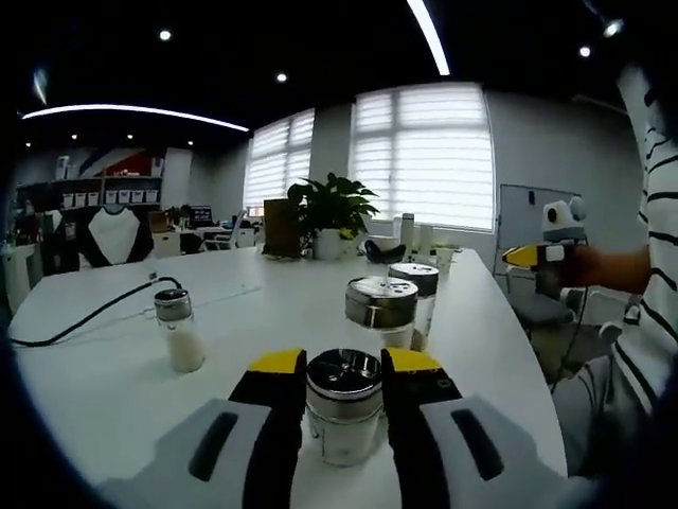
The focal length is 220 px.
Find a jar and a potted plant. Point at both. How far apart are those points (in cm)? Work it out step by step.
Jar: pixel (173, 308), depth ≈ 16.8 cm
Potted plant: pixel (331, 207), depth ≈ 88.7 cm
Difference in the image plane ≈ 26.1 cm
Depth difference = 88.7 - 16.8 = 71.9 cm
Straight-line distance = sqrt(difference in the image plane^2 + depth difference^2) = sqrt(26.1^2 + 71.9^2) = 76.5 cm
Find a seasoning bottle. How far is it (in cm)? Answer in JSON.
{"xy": [422, 275], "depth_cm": 20.1}
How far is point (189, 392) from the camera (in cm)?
14.7
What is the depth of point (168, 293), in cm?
18.1
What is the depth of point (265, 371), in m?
0.082
